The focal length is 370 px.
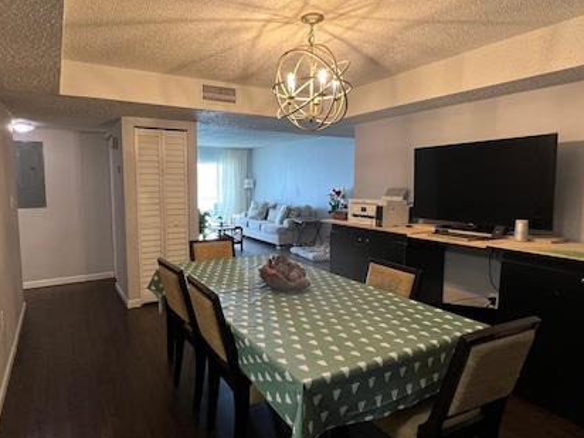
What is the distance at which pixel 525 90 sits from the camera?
298 cm

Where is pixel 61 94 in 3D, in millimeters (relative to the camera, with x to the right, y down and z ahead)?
(-1775, -956, 2686)

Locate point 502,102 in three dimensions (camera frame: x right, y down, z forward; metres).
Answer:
(1.69, -0.94, 3.19)

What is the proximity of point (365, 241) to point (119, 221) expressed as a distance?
2.72m

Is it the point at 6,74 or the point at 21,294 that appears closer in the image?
the point at 6,74

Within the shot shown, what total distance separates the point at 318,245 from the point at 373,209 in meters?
3.54

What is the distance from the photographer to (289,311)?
1.85 metres

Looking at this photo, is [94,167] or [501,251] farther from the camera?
[94,167]

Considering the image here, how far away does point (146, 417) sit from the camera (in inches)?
83.8

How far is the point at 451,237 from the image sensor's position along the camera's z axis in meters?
3.06

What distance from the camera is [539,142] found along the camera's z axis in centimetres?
275

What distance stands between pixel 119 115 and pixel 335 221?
2473mm

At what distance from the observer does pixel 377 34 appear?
247cm

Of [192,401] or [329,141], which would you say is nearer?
[192,401]

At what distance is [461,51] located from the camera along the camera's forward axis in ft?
9.49

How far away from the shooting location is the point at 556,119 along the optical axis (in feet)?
9.55

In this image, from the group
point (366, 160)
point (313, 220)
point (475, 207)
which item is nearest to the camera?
point (475, 207)

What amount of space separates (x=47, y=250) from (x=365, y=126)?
4285mm

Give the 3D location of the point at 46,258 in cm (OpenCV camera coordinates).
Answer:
(-322, 52, 455)

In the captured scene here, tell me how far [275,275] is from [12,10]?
1.73m

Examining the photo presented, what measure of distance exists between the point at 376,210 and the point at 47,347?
3126 mm

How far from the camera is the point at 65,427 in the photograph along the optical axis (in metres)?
2.00

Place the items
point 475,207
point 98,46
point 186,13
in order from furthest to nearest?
point 475,207 → point 98,46 → point 186,13
